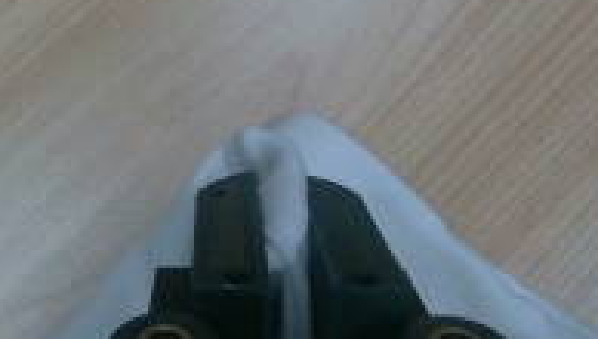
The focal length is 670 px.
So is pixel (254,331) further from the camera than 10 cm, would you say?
Nope.
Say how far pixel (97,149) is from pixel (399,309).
10.5 cm
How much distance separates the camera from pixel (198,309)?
Approximately 7.6 cm.
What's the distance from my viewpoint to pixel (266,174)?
That's 11.5 cm.
